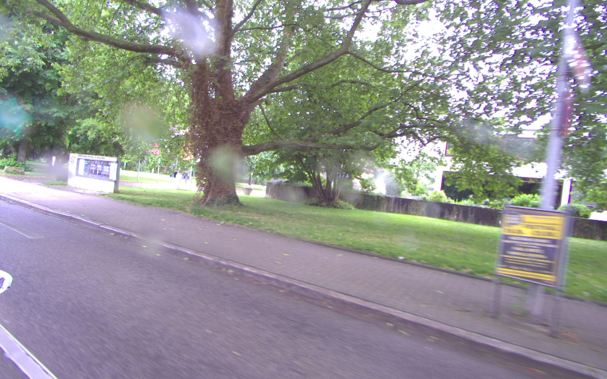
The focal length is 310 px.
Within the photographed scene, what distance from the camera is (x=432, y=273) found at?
6.52 meters

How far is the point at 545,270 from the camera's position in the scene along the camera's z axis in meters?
3.94

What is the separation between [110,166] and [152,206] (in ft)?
18.8

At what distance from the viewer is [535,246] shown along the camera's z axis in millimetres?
4023

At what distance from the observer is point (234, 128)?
42.7 ft

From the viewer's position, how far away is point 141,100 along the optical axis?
1781 cm

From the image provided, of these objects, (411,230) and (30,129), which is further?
(30,129)

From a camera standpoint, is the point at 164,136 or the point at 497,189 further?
the point at 164,136

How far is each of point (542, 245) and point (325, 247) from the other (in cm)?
480

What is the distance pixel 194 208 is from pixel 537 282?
1064 cm

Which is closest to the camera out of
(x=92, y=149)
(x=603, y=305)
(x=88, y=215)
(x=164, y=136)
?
(x=603, y=305)

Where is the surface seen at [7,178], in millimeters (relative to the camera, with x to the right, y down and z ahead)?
(-19835, -1224, 20810)

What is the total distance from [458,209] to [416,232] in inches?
513

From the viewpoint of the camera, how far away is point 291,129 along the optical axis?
20879 millimetres

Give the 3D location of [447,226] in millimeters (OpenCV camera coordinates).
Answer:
(7797, 1505, 17058)

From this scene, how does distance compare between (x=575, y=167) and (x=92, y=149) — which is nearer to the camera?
(x=575, y=167)

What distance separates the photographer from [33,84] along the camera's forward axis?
2540 centimetres

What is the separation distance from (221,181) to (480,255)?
9.65 metres

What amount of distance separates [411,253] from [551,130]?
402cm

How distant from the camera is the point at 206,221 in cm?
1022

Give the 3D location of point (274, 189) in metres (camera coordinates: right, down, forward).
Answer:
(-2.91, -0.76, 29.80)

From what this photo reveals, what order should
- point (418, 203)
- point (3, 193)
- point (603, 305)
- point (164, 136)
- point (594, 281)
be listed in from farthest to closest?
point (418, 203), point (164, 136), point (3, 193), point (594, 281), point (603, 305)

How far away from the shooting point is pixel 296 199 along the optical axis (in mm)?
28837
